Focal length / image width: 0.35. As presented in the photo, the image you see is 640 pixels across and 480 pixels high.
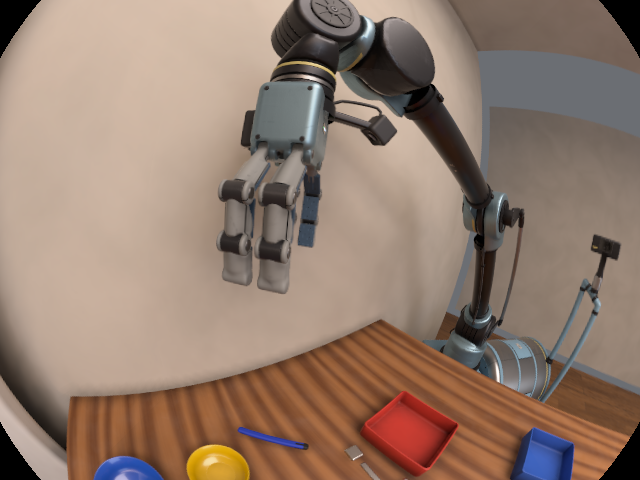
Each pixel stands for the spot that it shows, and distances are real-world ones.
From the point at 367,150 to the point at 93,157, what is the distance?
1.821 ft

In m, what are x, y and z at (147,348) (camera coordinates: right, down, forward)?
(-0.322, 0.203, 0.291)

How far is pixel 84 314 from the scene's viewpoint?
0.204 meters

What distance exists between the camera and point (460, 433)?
0.281 metres

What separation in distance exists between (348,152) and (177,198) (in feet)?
1.186

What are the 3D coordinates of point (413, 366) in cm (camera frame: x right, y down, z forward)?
(26.7, 36.1, 52.3)

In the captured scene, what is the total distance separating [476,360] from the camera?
2.014ft

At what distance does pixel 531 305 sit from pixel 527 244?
719 mm

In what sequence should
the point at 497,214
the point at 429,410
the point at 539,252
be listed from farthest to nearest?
the point at 539,252
the point at 497,214
the point at 429,410

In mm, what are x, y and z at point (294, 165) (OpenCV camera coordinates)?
(-17, -50, 143)

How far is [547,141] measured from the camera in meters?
1.368

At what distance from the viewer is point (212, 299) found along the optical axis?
36.2 cm

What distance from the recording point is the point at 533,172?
1.593 m

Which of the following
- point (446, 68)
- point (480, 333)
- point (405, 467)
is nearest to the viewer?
point (405, 467)

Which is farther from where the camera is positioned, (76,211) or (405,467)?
(405,467)

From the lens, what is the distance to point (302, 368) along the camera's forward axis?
0.496m

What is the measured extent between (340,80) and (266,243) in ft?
1.480

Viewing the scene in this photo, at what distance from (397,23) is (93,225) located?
475 millimetres

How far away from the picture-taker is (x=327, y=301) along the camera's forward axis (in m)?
0.556

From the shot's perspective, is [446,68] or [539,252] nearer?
[446,68]

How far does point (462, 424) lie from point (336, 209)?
23.51 inches

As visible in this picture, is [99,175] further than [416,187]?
No

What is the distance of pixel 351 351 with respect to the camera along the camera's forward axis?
58.3 cm
